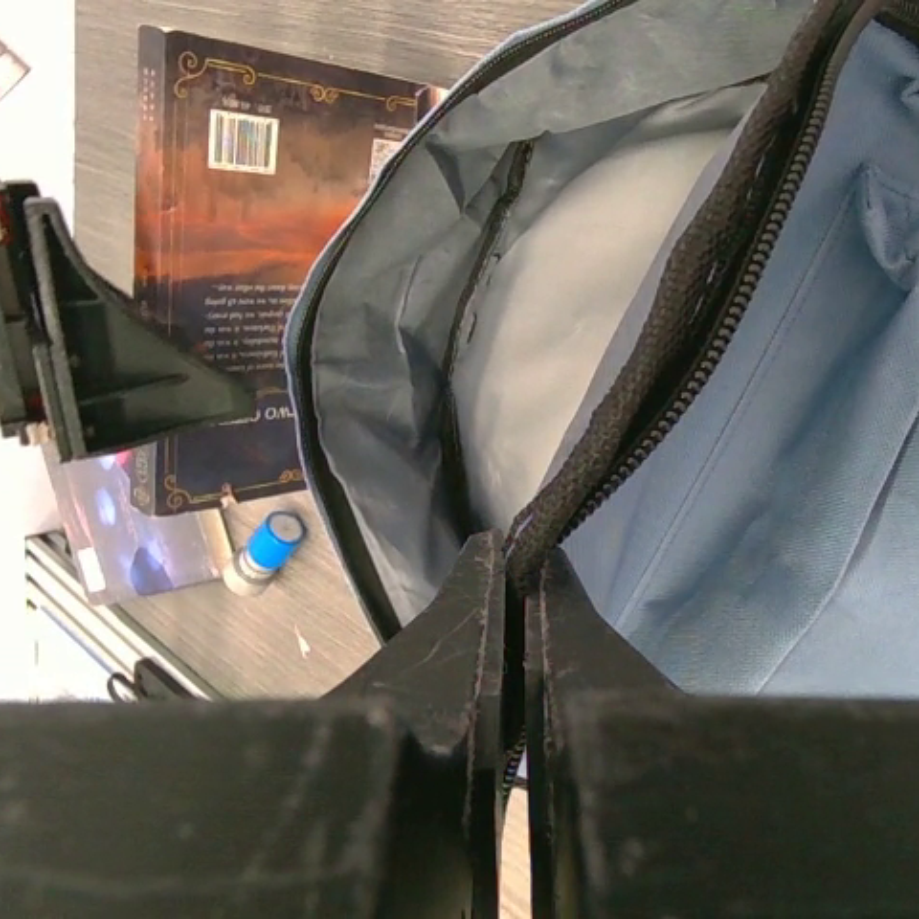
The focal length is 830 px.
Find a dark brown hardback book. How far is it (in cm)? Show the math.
Position in the image: (274, 129)
Endpoints: (190, 510), (290, 55)
Span in the image = sqrt((290 - 190)**2 + (510 - 55)**2) = 466 px
Real span ~ 21.2 cm
Depth = focal length * real span / span in the image = 830 * 21.2 / 466 = 37.8 cm
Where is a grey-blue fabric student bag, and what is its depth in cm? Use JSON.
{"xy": [820, 307], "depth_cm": 27.5}
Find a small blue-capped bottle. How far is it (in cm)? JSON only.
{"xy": [257, 563], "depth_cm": 54.3}
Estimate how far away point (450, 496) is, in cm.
42.0
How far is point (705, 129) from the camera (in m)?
0.32
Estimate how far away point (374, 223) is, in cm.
32.7
